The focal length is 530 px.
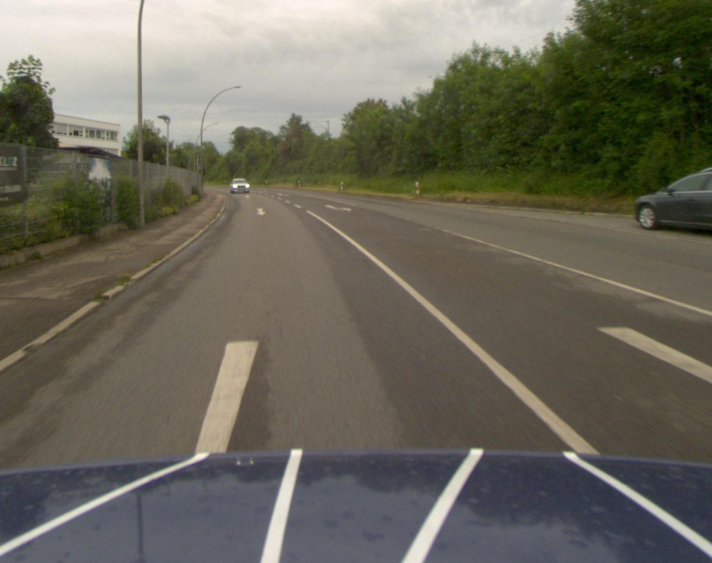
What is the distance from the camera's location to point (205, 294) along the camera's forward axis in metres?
8.05

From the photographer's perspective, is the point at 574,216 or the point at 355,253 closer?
the point at 355,253

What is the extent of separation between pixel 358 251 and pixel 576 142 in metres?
16.0

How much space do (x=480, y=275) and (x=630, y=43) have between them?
14.2 meters

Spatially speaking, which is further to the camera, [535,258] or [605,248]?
[605,248]

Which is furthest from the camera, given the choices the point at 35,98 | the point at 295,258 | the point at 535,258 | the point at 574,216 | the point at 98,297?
the point at 574,216

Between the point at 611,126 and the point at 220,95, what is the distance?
1359 inches

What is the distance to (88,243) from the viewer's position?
12078mm

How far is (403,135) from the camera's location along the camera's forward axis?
39289mm

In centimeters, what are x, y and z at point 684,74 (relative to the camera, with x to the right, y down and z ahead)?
(1072, -689, 1786)

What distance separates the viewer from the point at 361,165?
49.9 meters

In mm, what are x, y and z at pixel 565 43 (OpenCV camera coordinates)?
(8435, -9662, 21298)

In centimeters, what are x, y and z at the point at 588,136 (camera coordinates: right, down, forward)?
(937, -600, 2223)

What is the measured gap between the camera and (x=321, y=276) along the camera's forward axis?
9.13 meters

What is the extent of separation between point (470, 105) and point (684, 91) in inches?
556

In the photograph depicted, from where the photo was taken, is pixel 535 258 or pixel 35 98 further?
pixel 35 98

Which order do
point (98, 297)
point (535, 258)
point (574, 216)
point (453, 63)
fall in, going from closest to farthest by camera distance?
point (98, 297) → point (535, 258) → point (574, 216) → point (453, 63)

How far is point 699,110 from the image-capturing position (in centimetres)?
2012

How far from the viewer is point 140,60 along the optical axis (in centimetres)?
1541

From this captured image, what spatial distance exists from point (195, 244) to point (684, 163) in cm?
1658

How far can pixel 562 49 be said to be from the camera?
20.8 metres

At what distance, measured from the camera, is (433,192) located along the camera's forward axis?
108 ft

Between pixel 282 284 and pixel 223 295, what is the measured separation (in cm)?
103
